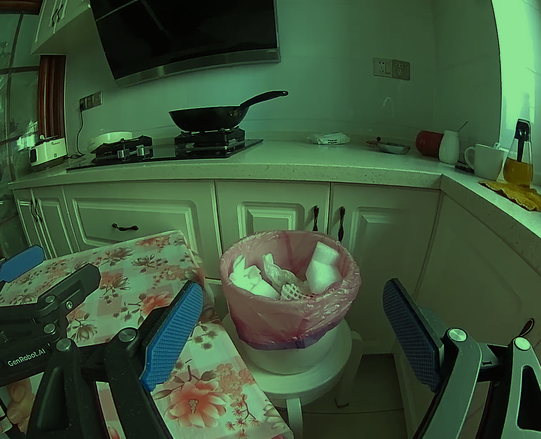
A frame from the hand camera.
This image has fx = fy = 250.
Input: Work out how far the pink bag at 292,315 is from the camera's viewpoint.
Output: About 32.8 cm.
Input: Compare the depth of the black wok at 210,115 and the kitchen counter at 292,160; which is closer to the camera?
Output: The kitchen counter.
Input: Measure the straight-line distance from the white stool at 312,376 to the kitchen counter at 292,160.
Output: About 48.6 cm.
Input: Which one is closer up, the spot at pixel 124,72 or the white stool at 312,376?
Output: The white stool at 312,376.
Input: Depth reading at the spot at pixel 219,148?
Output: About 79.2 cm.
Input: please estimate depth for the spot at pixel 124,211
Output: About 74.4 cm.
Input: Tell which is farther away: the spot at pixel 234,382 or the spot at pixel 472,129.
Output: The spot at pixel 472,129.
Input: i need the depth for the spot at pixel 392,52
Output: About 84.7 cm.
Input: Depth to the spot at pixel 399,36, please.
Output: About 80.5 cm.
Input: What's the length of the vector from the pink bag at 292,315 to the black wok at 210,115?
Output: About 68.3 cm.
